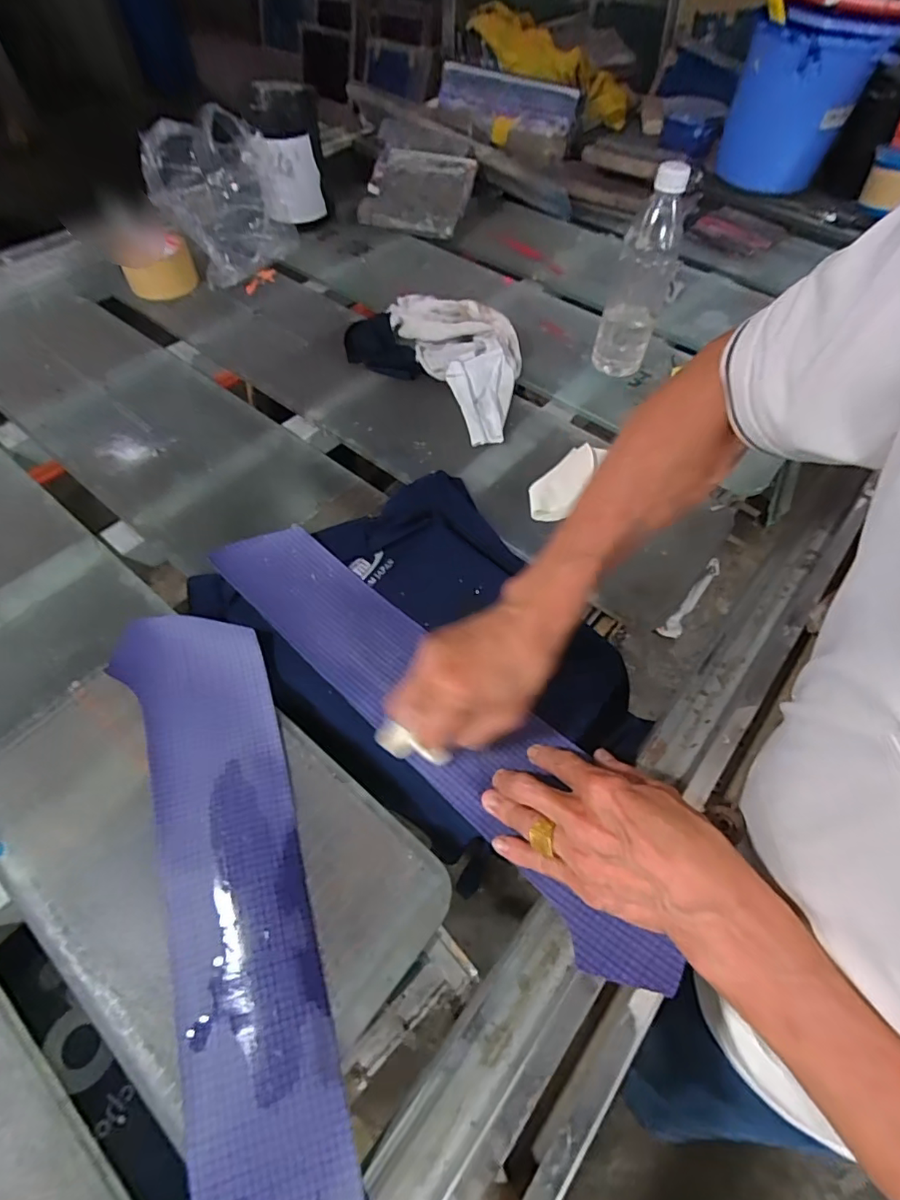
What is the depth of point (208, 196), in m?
0.693
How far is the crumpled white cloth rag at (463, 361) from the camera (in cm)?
65.7
